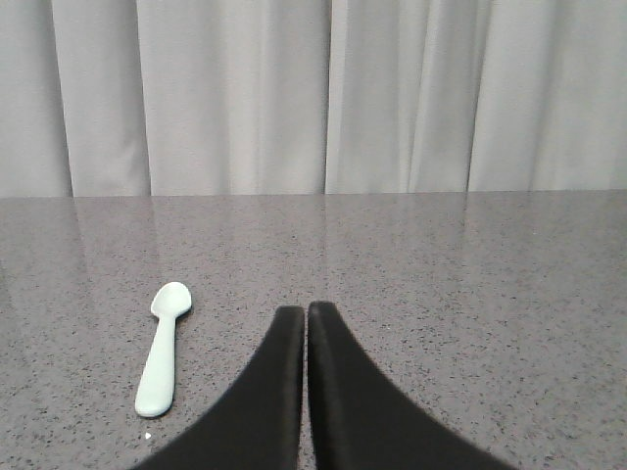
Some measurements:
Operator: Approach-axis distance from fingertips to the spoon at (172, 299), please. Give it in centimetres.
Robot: 25.4
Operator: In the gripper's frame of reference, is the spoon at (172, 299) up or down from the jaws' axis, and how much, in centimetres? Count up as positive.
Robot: -14.5
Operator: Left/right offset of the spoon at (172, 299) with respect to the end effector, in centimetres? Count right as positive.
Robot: -10.6
